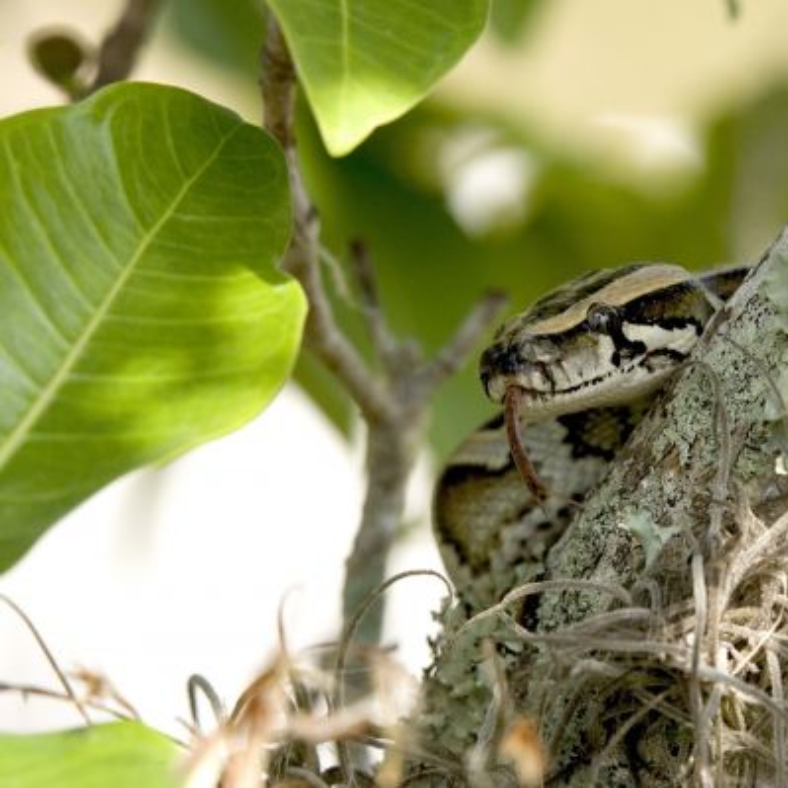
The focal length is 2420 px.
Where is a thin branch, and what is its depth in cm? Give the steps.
Location: (309, 241)
Edge pixels: (269, 16), (372, 423)
Size in pixels = √((372 − 269)² + (423 − 16)²) = 420 px
Real size ≈ 14.2 cm
Distance = focal length × real size / size in pixels = 2420 × 14.2 / 420 = 81.8 cm
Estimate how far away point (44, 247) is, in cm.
68.5
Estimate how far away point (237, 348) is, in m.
0.689
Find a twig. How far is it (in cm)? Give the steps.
Location: (338, 354)
Edge pixels: (273, 16), (380, 638)
Size in pixels = √((380 − 273)² + (638 − 16)²) = 631 px
Real size ≈ 23.3 cm
Distance = focal length × real size / size in pixels = 2420 × 23.3 / 631 = 89.4 cm
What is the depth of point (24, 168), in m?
0.683
